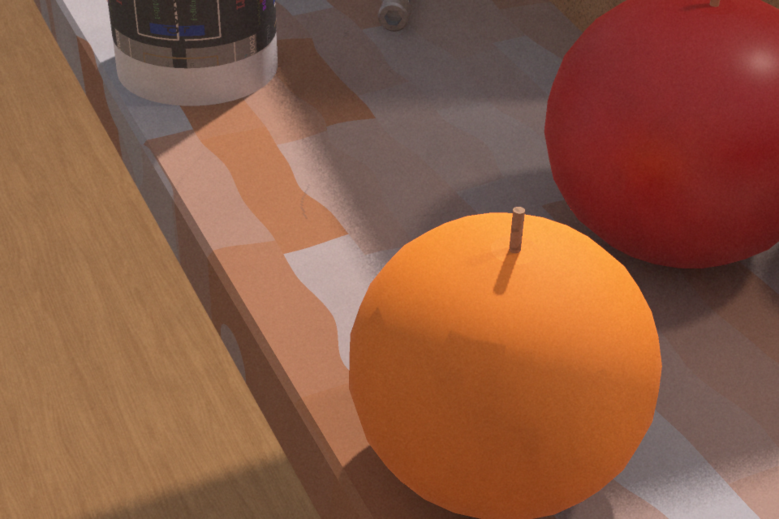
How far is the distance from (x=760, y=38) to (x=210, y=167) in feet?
0.584

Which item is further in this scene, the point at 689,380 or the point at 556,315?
the point at 689,380

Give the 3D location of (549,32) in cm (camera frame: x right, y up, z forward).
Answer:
(6.4, 9.1, 47.9)

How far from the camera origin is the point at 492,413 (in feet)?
0.781

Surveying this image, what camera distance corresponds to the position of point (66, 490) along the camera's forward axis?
54.59 inches

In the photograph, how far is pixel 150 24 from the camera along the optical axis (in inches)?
16.10

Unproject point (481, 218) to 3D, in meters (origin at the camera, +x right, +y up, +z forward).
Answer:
(0.021, 0.009, 0.267)

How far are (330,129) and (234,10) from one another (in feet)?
0.171

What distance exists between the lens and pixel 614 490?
0.285 m

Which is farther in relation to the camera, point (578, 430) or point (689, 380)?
point (689, 380)

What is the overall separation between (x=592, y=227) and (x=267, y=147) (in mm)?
121

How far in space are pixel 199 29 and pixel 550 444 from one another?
0.742ft

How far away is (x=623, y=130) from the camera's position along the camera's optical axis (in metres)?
0.314

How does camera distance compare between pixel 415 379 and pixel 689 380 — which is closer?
pixel 415 379

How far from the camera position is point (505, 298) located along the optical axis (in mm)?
242

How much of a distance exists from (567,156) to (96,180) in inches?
65.26

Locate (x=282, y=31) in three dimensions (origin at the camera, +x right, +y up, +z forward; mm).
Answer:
(-42, 91, 475)

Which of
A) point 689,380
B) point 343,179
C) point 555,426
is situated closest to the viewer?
point 555,426

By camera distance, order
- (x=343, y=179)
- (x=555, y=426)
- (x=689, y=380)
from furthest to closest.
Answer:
(x=343, y=179)
(x=689, y=380)
(x=555, y=426)

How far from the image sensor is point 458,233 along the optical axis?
260 millimetres

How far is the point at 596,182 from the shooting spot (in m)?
0.325

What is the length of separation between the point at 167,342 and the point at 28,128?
2.059 ft

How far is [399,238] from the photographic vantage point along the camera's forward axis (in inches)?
14.36
